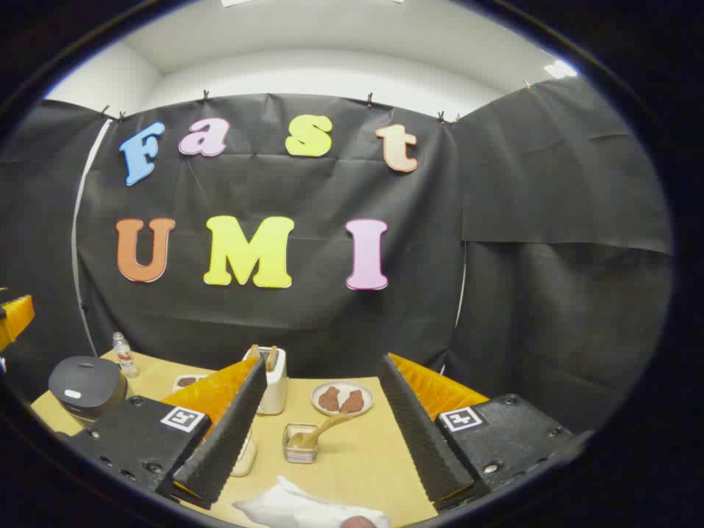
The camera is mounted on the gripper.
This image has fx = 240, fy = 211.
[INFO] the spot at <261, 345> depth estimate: 32.5 inches
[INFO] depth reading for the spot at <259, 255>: 33.4 inches
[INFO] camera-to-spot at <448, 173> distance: 39.0 inches
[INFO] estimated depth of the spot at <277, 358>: 24.9 inches
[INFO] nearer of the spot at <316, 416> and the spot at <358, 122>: the spot at <316, 416>
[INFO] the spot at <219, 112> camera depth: 30.4 inches
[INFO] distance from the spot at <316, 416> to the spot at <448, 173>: 48.0 inches
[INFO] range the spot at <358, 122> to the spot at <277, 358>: 45.9 inches
